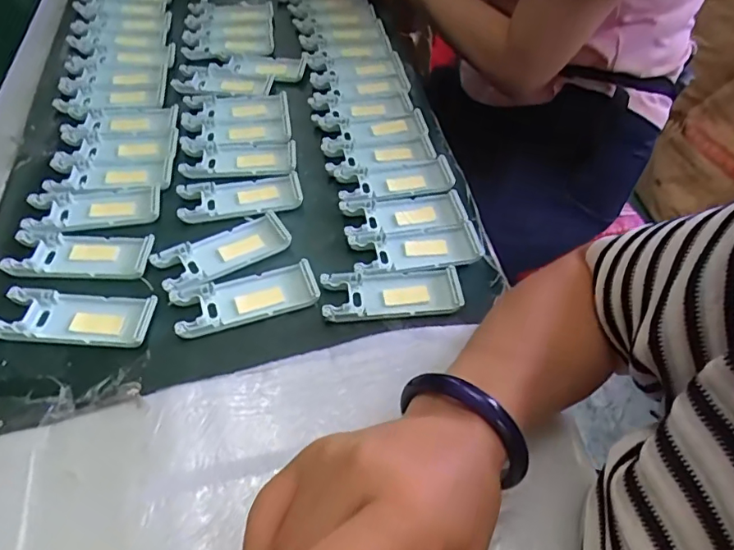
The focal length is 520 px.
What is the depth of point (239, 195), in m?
0.46
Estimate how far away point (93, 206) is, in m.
0.44
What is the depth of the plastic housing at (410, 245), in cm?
42.7
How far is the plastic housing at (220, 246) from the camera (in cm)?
41.9
